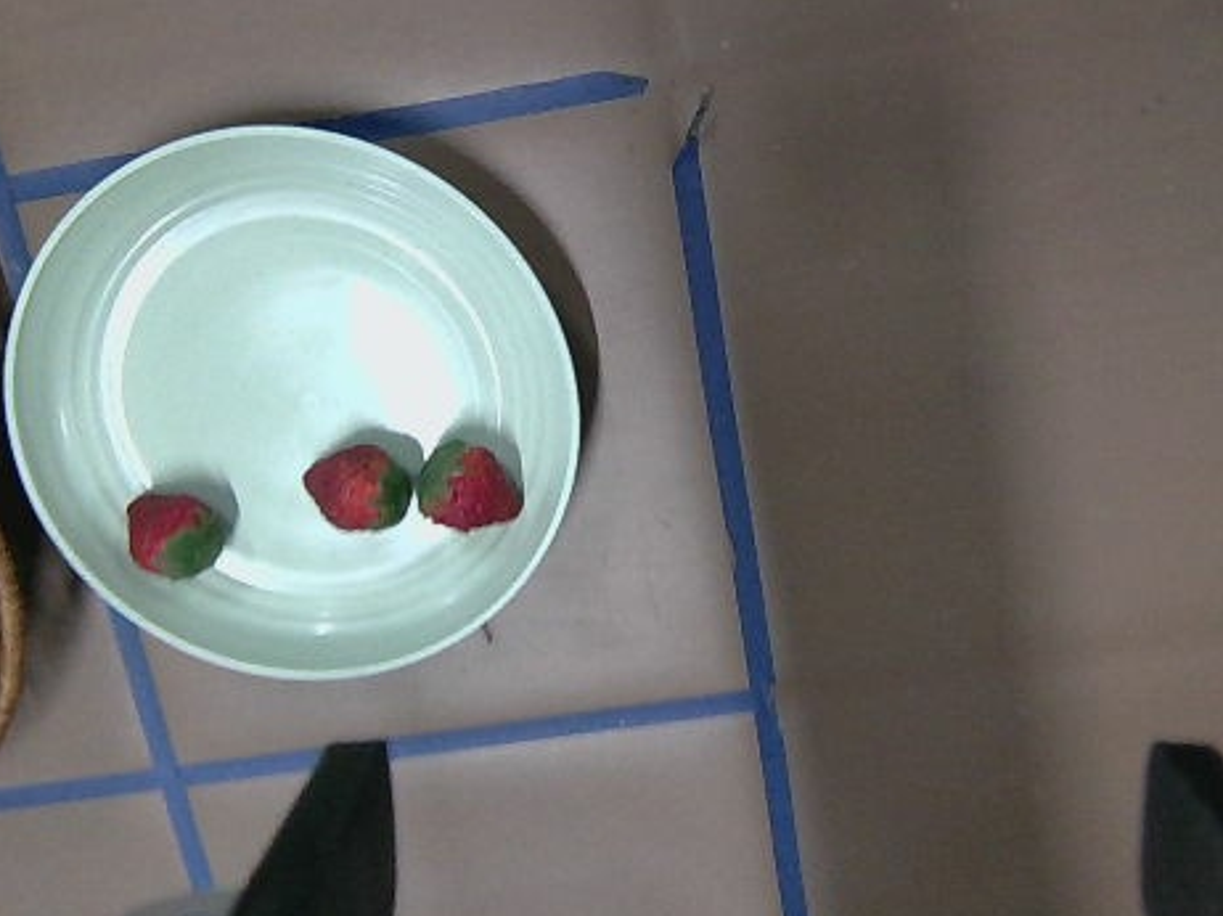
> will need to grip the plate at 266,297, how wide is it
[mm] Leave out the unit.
195
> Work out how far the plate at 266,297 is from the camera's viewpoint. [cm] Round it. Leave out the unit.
43
